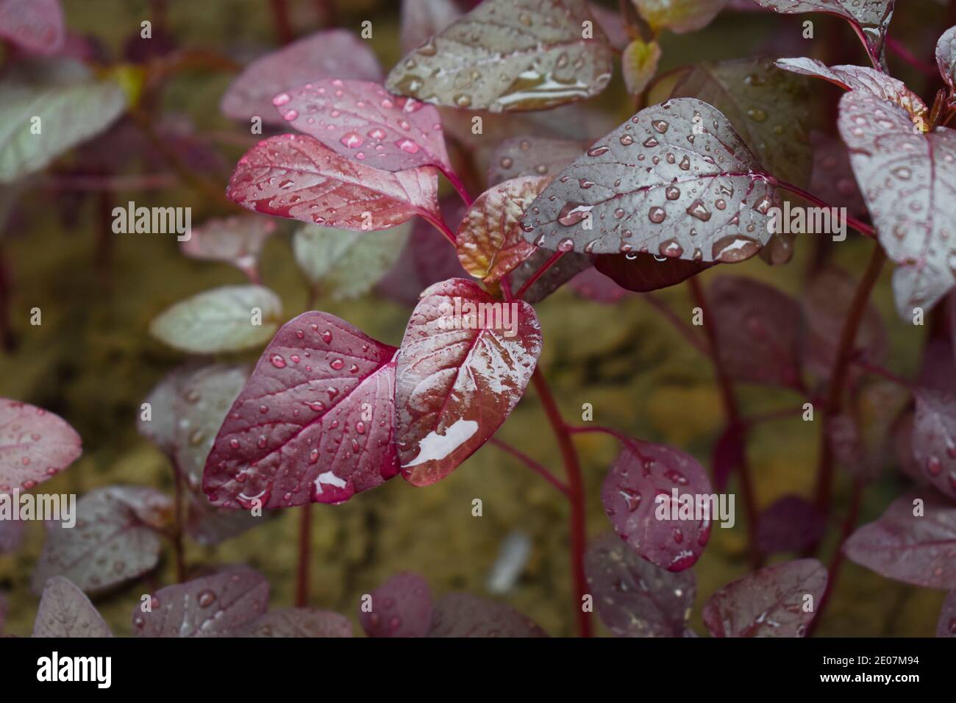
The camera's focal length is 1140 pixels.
Q1. Of the pink leaf @ (329, 185) and the plant stem @ (572, 498), which sits deeper in the scene?
A1. The plant stem

Q2. How much is the distance from the plant stem @ (572, 498) to the pink leaf @ (329, 185)? Report lengths in inches.
A2. ~3 inches

